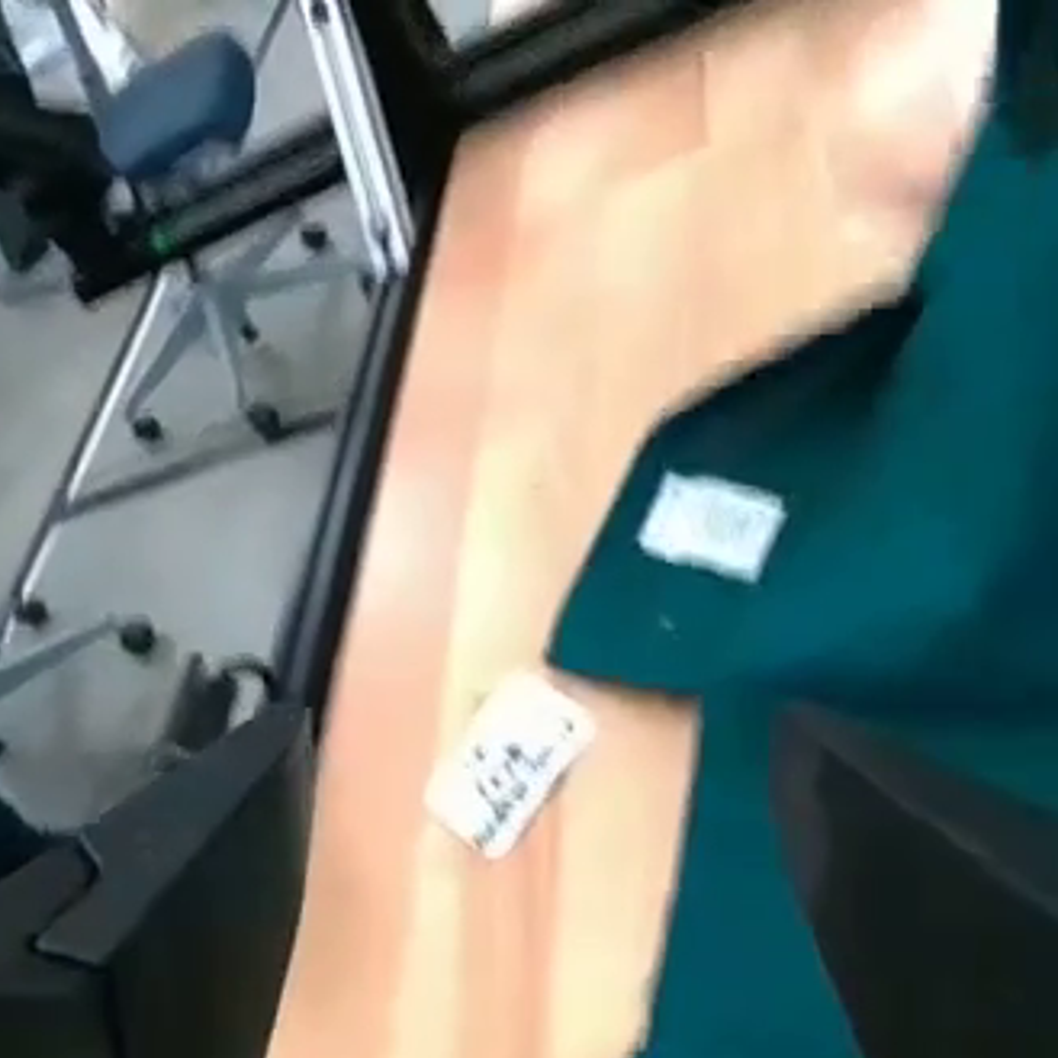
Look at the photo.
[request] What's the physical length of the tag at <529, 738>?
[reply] Approx. 2.0in.
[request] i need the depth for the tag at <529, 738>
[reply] Approx. 12.2in.
